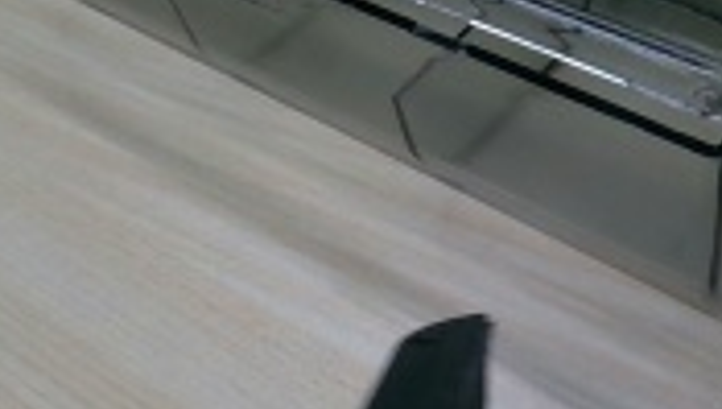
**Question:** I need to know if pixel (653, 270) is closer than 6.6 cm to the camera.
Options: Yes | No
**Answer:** No

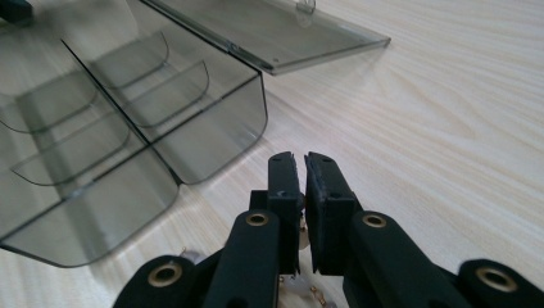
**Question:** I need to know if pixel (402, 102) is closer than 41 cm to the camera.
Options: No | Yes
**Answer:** Yes

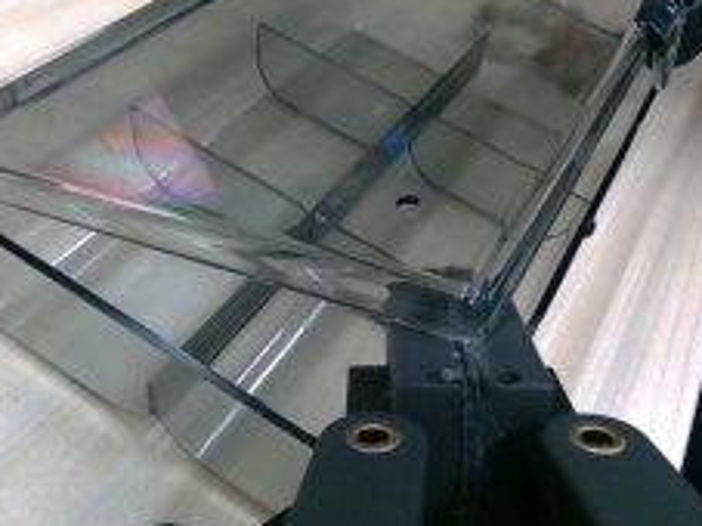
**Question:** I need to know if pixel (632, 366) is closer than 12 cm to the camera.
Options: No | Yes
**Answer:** No

